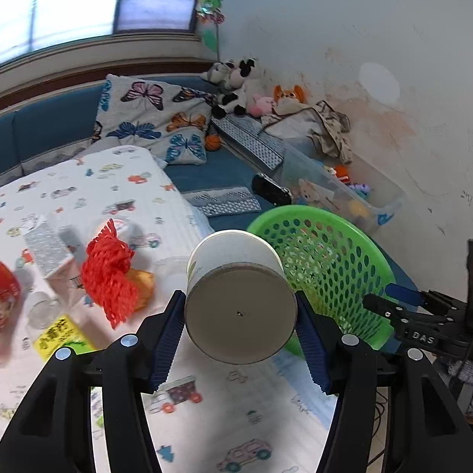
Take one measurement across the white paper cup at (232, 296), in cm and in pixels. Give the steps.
Physical size ≈ 4.8 cm
Endpoints: (186, 294), (295, 300)
Size in the image = √((295 - 186)² + (300 - 294)²) = 109 px
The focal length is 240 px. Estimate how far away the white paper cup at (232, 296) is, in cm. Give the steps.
Distance from the camera = focal length × physical size / size in the image = 240 × 4.8 / 109 = 10.6 cm
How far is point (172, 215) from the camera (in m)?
0.348
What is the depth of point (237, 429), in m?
0.166
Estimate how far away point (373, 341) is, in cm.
25.8
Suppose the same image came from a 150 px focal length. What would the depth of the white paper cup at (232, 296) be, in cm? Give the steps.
Distance from the camera = focal length × physical size / size in the image = 150 × 4.8 / 109 = 6.6 cm
